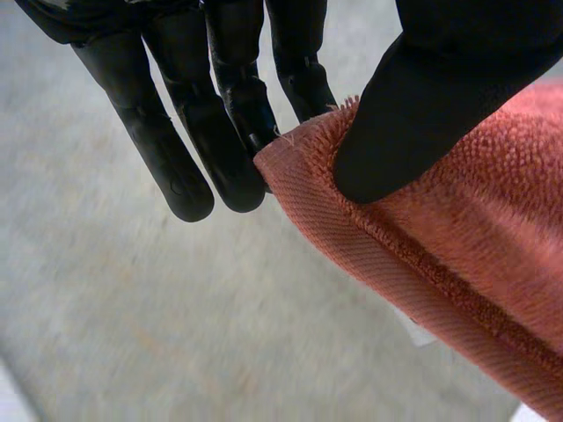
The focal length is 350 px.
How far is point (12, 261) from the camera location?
2.318 feet

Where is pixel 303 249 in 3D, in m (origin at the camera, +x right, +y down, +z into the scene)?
(0.048, 0.078, 0.767)

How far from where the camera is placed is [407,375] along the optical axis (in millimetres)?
684

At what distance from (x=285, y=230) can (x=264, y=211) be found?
0.066 metres

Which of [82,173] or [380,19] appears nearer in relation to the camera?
[82,173]

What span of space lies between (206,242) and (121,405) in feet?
1.129

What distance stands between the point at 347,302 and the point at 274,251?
0.621 feet

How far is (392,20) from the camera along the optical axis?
39.77 inches

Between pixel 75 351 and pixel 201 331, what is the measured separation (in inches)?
9.52

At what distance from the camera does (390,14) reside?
1.023 metres

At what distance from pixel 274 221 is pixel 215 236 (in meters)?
0.137

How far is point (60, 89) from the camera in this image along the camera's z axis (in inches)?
33.96

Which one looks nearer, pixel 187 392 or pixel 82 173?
pixel 187 392

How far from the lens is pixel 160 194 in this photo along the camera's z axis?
2.584 feet

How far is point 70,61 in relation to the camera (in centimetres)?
89.6

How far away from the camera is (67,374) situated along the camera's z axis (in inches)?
25.34

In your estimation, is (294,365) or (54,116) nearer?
(294,365)

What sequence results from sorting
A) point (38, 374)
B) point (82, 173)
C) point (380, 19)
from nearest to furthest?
point (38, 374) → point (82, 173) → point (380, 19)

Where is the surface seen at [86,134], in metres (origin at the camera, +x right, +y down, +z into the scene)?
(-0.470, -0.190, 0.824)

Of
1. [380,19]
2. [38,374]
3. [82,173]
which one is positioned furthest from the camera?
[380,19]

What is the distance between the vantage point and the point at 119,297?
701 mm

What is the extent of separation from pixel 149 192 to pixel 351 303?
51.3cm

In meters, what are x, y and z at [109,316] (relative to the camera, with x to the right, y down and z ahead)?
(-0.345, 0.206, 0.686)
